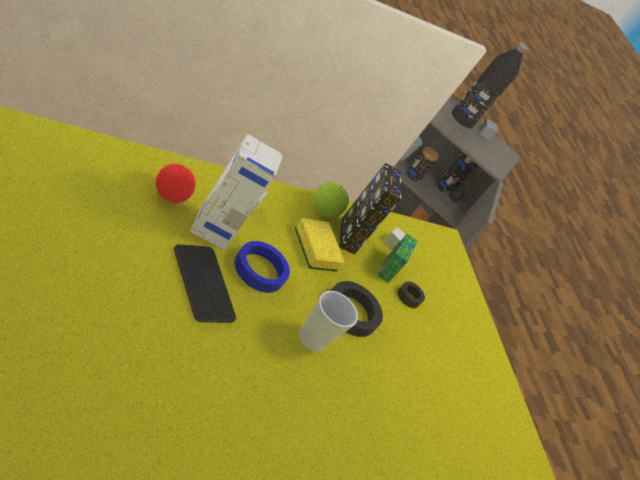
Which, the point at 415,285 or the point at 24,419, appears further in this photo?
the point at 415,285

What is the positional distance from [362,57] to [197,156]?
0.485m

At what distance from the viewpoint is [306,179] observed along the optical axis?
2256 mm

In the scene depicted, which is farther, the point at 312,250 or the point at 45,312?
the point at 312,250

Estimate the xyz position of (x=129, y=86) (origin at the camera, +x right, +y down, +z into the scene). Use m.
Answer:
(-0.435, -0.351, 1.916)

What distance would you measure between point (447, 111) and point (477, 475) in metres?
1.513

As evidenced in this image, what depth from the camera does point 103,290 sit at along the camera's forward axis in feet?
4.315

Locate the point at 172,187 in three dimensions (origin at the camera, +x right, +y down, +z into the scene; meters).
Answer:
(-0.260, -0.093, 1.482)

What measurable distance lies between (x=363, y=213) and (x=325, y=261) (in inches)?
5.08

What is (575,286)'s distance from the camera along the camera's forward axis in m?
3.841

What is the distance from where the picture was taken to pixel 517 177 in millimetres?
4262

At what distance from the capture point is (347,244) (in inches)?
66.46

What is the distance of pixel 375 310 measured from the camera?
1586 millimetres

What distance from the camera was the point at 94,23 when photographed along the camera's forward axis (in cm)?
177.7

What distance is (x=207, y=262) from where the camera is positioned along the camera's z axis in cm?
146.2

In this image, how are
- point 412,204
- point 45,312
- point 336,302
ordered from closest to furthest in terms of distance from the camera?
point 45,312 < point 336,302 < point 412,204

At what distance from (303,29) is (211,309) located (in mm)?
782
